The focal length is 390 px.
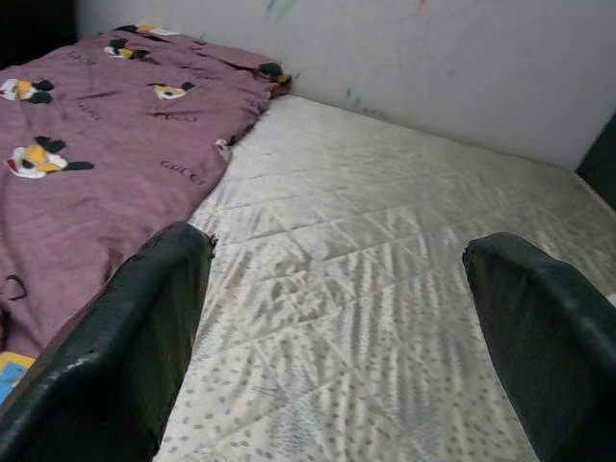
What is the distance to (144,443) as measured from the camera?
0.069 meters

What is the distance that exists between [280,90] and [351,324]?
97.7 cm

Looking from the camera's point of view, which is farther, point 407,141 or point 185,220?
point 407,141

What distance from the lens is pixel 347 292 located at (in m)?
0.640

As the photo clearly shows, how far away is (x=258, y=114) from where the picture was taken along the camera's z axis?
3.707 feet

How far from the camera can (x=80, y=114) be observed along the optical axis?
2.881ft

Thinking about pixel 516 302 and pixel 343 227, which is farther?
pixel 343 227

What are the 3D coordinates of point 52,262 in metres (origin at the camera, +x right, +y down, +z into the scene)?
(-0.336, 0.045, 0.516)

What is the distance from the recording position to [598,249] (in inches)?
38.08

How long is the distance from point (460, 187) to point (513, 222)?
0.168 m

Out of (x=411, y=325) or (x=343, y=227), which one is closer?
(x=411, y=325)

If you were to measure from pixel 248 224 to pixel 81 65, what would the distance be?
0.760m

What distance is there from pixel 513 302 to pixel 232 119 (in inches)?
39.59

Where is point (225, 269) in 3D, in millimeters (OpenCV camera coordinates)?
(-129, 66, 617)

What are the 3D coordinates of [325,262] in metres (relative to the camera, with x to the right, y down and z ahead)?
(0.032, 0.060, 0.689)

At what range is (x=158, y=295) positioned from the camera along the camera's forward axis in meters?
0.067

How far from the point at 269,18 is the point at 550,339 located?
1422 millimetres

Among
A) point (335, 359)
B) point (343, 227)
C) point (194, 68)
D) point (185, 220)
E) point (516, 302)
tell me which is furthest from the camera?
point (194, 68)

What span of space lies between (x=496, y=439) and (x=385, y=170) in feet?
2.305

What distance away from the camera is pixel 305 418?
453 millimetres

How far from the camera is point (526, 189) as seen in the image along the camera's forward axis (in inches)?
46.33

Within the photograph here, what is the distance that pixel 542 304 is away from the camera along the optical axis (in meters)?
0.071

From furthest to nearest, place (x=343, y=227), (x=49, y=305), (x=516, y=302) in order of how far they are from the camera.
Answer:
(x=343, y=227) > (x=49, y=305) > (x=516, y=302)
